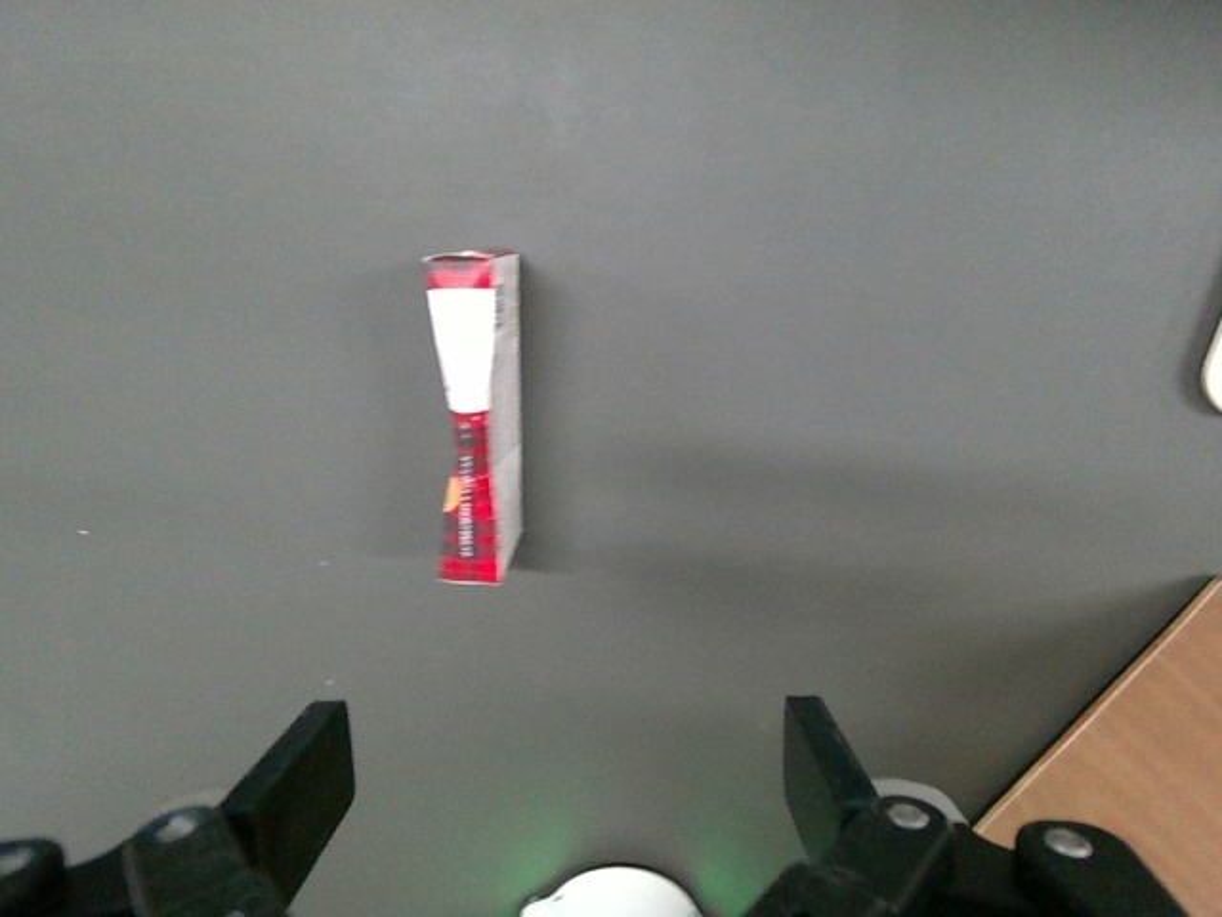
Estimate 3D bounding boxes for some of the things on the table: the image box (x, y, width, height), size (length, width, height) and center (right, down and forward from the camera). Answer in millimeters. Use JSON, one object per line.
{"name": "red and white box", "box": [424, 248, 99, 337], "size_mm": [210, 44, 104], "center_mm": [-85, -32, 504]}

